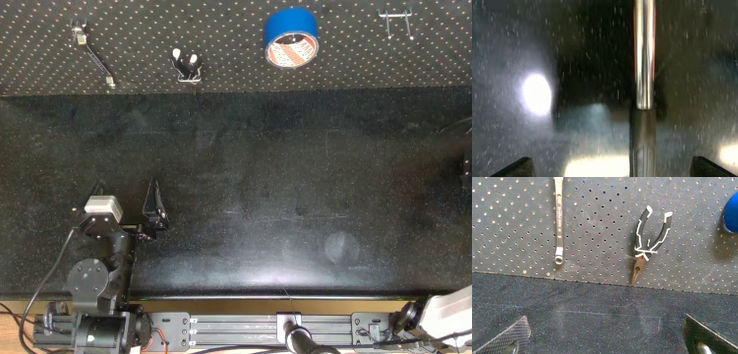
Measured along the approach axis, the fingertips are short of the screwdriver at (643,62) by 28 mm.
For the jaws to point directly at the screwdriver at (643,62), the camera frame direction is up.
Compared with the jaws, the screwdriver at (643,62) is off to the right.
